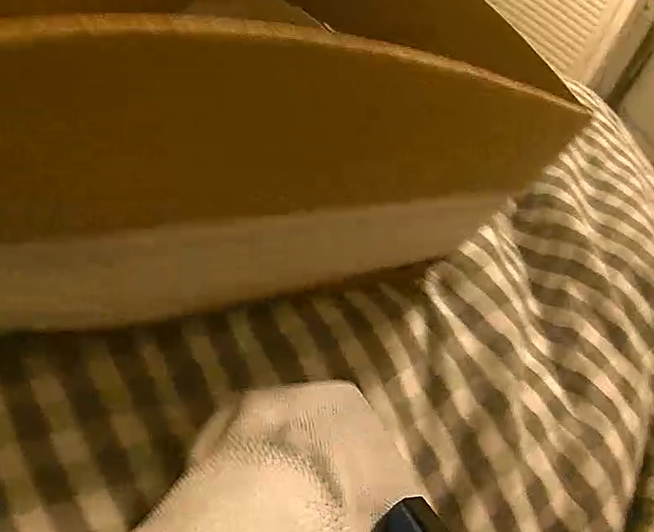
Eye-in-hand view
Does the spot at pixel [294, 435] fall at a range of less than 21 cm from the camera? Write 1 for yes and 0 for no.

1

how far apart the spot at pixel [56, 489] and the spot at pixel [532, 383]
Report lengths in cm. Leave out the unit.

18.4

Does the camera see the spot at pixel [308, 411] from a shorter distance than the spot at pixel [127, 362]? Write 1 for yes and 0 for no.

1

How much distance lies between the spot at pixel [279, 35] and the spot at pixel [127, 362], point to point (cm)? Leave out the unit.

11.0

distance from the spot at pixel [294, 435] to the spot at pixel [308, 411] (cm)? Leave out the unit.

0.8

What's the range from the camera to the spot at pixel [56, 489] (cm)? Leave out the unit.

11.2

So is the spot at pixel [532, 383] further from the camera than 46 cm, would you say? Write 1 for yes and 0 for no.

0

